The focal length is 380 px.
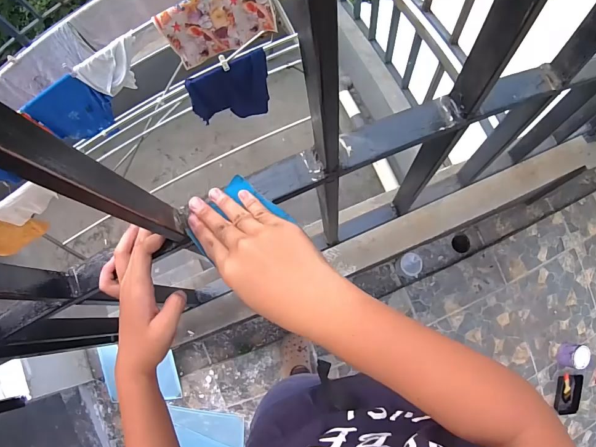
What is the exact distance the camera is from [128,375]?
1.102 ft

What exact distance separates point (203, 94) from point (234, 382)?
1115 millimetres

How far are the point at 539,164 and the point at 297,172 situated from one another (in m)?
0.958

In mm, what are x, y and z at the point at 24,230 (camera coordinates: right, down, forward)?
(-1352, 0, 1524)

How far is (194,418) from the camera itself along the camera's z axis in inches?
55.67

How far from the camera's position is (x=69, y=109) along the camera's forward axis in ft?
4.312

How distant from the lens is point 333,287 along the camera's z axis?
287 mm

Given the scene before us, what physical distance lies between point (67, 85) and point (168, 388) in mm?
1281

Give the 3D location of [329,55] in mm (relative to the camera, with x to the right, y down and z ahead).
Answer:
(237, -1264, 2640)

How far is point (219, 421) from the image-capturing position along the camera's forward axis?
1.379 m

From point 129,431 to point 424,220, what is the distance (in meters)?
0.829

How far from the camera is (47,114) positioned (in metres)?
1.255

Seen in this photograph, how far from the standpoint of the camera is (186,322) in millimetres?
980

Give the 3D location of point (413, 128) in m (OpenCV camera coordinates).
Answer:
(0.122, -0.102, 0.379)

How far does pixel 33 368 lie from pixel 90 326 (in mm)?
890

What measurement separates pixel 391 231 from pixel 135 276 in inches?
28.77

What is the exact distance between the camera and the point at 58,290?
37.5 cm

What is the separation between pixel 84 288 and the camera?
0.383 metres
